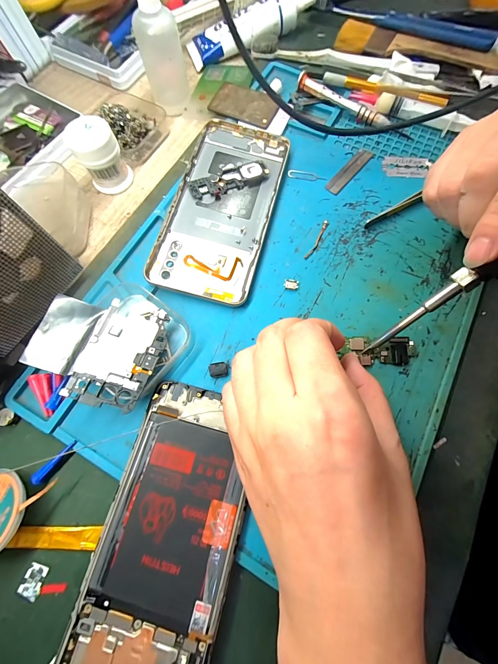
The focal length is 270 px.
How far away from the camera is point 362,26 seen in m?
0.272

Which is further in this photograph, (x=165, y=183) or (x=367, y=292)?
(x=165, y=183)

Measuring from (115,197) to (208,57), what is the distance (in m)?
0.184

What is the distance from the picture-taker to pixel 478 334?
0.614ft

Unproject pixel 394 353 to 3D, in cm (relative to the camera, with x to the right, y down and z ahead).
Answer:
(9.7, 1.5, 17.8)

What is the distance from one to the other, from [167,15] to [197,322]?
0.238m

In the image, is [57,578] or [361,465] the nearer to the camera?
[361,465]

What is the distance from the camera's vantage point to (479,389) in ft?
0.568

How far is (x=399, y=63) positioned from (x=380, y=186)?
0.454 ft

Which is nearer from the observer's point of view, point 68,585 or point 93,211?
point 68,585

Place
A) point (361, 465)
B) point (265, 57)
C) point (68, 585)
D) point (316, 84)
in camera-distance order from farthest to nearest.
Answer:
point (265, 57)
point (316, 84)
point (68, 585)
point (361, 465)

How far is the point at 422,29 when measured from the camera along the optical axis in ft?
0.864

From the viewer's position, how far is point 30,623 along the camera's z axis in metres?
0.140

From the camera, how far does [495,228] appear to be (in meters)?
0.125

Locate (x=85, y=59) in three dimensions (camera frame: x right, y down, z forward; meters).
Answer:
(-0.162, -0.270, 0.264)

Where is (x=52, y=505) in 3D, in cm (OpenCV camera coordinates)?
(-11.7, 10.3, 15.8)

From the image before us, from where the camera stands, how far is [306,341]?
0.400 ft

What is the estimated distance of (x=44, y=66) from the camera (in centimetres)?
28.1

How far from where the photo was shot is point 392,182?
224 mm

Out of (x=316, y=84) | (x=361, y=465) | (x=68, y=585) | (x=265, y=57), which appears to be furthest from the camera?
(x=265, y=57)

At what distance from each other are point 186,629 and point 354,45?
47.4 cm

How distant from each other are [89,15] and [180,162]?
225 millimetres

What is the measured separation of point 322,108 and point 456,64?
143mm
